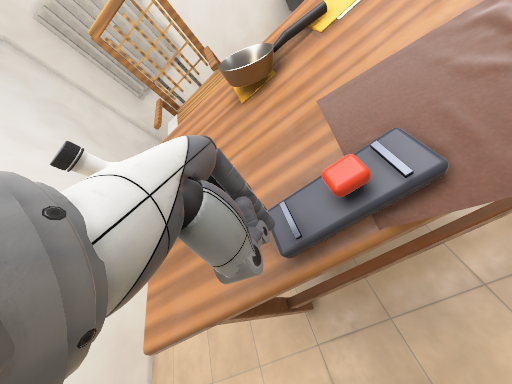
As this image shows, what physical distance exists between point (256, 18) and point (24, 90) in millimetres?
2204

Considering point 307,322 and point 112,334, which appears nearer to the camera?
point 307,322

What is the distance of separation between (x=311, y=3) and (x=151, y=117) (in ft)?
8.239

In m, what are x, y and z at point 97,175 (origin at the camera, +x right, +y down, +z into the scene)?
(-0.055, -0.006, 0.066)

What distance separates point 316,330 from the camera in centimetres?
79.5

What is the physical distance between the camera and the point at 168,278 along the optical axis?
0.357m

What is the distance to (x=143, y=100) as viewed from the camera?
2282 mm

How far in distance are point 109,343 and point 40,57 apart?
254.3cm

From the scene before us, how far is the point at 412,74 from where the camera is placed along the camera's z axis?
24.9 centimetres

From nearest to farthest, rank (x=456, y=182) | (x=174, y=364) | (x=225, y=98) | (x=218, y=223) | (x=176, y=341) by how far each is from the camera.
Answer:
(x=218, y=223) < (x=456, y=182) < (x=176, y=341) < (x=225, y=98) < (x=174, y=364)

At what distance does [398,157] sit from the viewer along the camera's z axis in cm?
19.4

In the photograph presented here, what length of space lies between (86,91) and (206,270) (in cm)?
277.5

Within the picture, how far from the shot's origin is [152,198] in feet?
0.212

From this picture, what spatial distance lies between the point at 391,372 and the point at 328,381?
0.224 metres

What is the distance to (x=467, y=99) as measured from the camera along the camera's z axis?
0.663 ft

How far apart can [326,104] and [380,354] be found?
0.855 m

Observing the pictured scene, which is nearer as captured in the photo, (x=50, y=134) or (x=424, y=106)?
(x=424, y=106)

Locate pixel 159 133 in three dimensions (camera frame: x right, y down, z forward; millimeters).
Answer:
(-1337, -810, 2627)

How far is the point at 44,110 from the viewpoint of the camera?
159.0cm

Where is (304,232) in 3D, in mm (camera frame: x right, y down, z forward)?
(56, 47, 218)

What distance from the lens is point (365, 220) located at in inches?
8.28

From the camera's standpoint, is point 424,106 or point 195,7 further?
point 195,7

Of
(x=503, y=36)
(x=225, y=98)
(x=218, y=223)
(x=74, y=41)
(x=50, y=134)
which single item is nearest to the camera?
(x=218, y=223)
